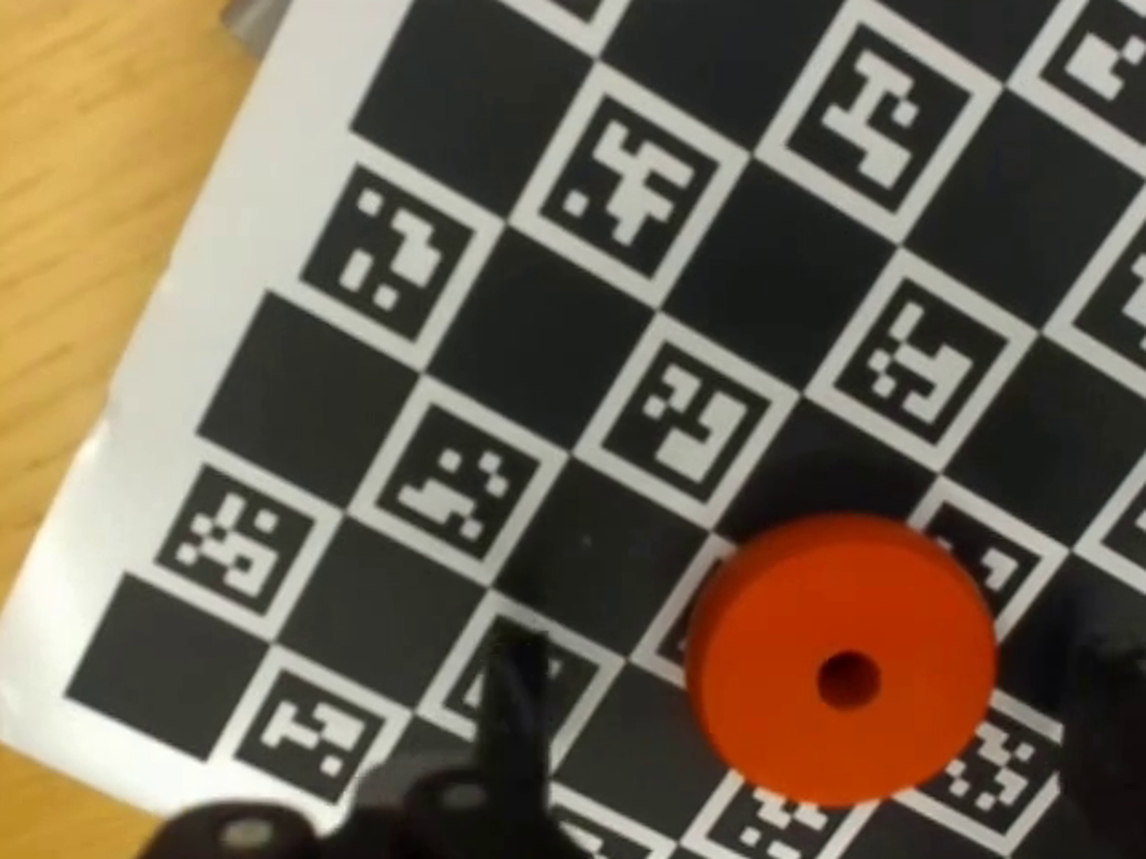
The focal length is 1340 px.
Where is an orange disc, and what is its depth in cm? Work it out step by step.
Location: (843, 625)
Edges: (688, 660), (995, 660)
Span in pixels = 995 − 688 = 307 px
True span ≈ 3.6 cm
Distance from the camera = focal length × true span / span in pixels = 1340 × 3.6 / 307 = 15.7 cm
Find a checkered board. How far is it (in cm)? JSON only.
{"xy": [989, 196], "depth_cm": 15.1}
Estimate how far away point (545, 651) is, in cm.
16.0
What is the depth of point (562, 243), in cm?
15.3
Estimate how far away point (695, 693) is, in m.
0.161
